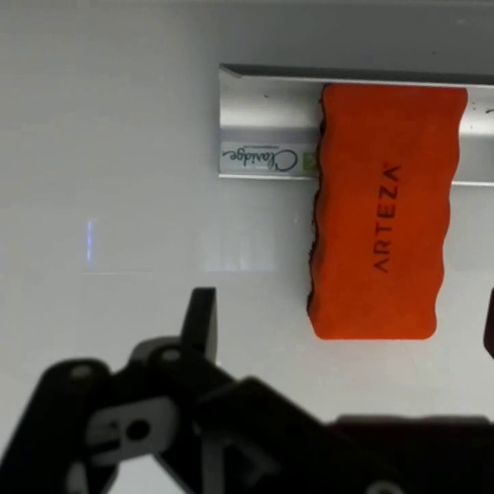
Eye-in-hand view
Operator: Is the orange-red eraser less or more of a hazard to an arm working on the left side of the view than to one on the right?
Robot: less
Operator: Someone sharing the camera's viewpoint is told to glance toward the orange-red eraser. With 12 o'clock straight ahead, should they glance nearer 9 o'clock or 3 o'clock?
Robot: 3 o'clock
